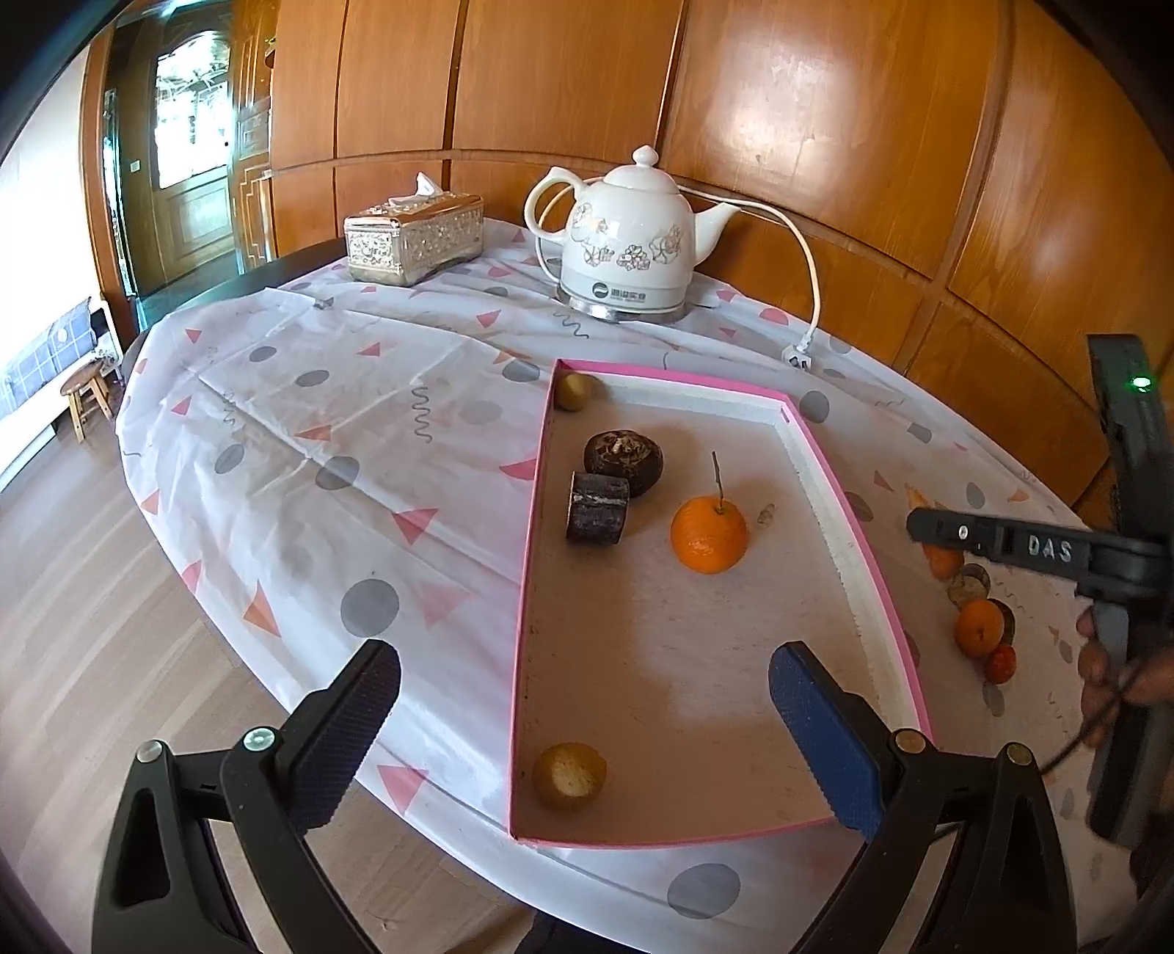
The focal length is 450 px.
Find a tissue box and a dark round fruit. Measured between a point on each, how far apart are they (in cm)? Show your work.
Tissue box: at (415, 235), depth ≈ 45.1 cm
Dark round fruit: at (624, 455), depth ≈ 25.7 cm
Difference in the image plane ≈ 38.3 cm
Depth difference = 45.1 - 25.7 = 19.4 cm
Distance = √(difference in the image plane² + depth difference²) = √(38.3² + 19.4²) = 42.9 cm
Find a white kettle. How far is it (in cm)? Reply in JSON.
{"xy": [624, 242], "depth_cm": 39.5}
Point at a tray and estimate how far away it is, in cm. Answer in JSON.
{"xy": [785, 599], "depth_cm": 22.9}
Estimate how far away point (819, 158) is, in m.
0.352
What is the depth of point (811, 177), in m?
0.374
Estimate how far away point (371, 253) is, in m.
0.459
